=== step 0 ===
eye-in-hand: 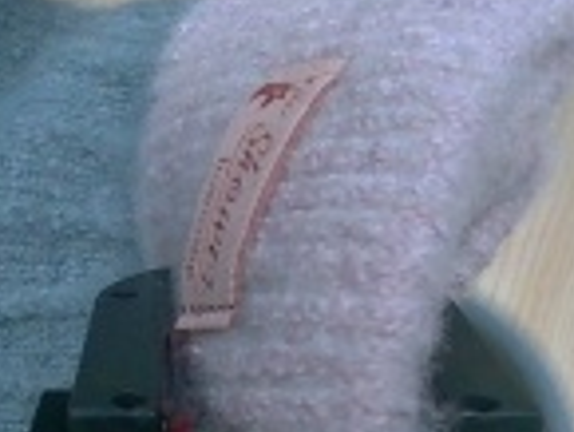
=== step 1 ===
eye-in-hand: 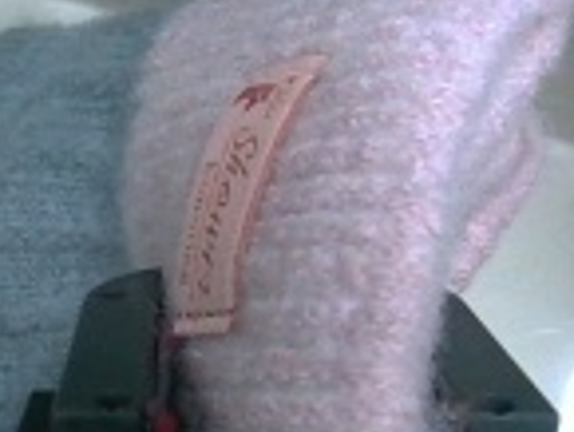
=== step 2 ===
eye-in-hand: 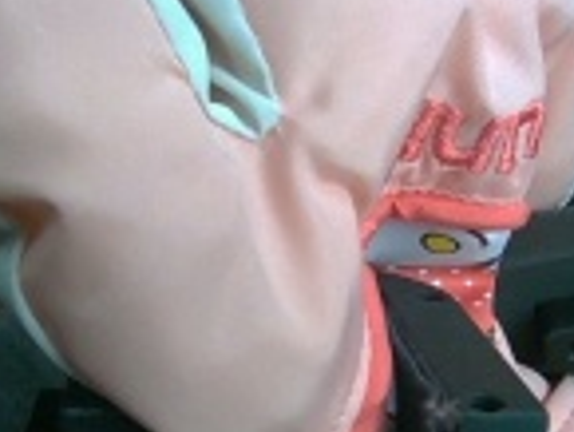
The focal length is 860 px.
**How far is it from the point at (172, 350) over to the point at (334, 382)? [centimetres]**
Close to 1.7 centimetres.

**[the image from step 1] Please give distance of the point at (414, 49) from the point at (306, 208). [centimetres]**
Estimated: 1.9 centimetres.

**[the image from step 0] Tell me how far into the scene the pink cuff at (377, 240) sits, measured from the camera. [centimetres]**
Roughly 8.4 centimetres from the viewpoint.

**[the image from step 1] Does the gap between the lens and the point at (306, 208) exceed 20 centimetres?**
no

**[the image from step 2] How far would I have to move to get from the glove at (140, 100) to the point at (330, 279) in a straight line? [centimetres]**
They're about 2.4 centimetres apart.

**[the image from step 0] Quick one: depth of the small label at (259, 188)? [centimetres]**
Roughly 9.2 centimetres from the viewpoint.

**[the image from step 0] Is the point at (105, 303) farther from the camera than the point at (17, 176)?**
no

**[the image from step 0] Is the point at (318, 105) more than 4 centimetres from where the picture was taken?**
yes

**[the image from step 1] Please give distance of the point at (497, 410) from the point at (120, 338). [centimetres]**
Looks like 3.6 centimetres.

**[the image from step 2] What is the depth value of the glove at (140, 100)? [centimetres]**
It's about 7.0 centimetres away.

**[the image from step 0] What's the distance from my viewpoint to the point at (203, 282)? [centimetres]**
It's 9.0 centimetres away.

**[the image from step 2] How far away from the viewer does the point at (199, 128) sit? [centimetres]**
7.2 centimetres, roughly.

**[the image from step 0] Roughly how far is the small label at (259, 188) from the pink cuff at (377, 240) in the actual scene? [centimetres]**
It comes to 1.5 centimetres.

